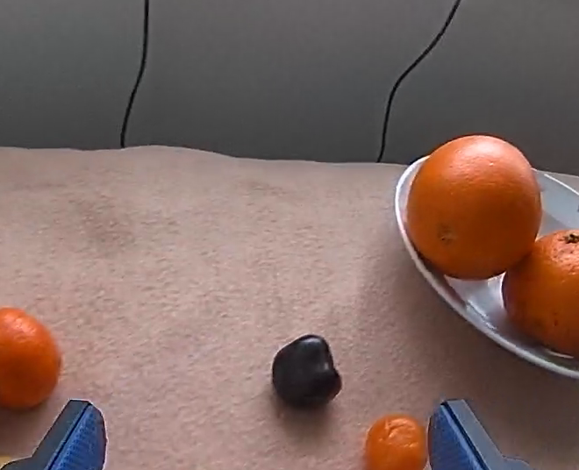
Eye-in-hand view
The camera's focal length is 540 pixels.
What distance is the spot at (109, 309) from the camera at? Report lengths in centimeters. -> 21.9 cm
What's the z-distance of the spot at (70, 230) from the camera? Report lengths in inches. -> 9.9 in
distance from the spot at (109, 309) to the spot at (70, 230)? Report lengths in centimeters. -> 5.6 cm
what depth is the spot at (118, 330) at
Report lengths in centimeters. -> 21.2 cm
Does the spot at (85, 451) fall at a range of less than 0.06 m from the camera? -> No
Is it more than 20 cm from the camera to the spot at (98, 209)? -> Yes
